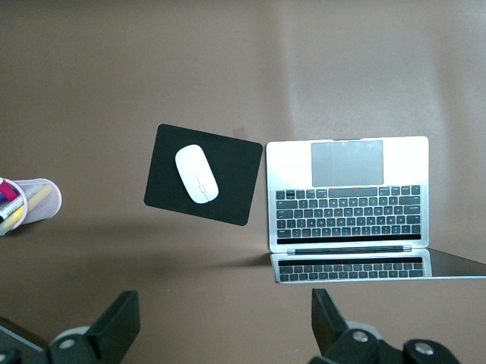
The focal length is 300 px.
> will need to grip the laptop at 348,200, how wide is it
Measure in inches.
Around 11.9 in across.
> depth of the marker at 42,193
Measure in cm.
Looks like 53.7 cm.
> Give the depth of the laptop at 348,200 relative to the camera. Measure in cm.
Estimated at 55.3 cm.
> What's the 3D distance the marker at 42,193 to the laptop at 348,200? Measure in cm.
I get 56.7 cm.
